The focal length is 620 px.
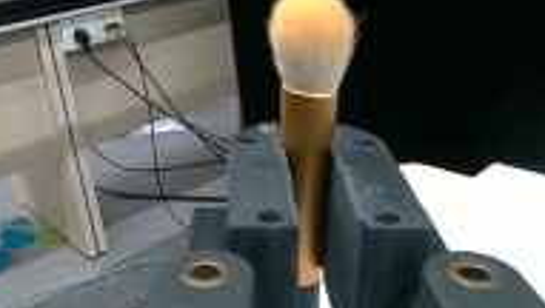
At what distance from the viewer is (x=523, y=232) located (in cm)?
45.8

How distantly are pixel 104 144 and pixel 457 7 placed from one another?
167.2 centimetres

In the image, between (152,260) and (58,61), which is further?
(152,260)

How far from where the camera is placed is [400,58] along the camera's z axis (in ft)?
4.43

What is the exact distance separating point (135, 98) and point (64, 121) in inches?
8.48

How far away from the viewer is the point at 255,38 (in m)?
1.41

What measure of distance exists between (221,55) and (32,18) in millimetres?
911

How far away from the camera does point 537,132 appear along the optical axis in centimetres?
120.8

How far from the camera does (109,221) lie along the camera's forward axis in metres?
1.97

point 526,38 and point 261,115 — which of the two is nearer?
point 526,38

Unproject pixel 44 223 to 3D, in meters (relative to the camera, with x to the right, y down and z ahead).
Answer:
(-0.739, 0.226, 1.984)

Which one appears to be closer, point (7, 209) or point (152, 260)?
point (152, 260)

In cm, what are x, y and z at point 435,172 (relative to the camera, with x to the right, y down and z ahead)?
(15.3, 1.7, 59.1)

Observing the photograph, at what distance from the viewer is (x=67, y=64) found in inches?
61.69

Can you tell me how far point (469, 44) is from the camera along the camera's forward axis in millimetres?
1233

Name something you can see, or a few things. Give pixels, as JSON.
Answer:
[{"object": "makeup brush", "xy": [309, 98]}]

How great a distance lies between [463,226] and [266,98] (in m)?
1.05

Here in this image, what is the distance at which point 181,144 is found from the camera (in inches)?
96.09
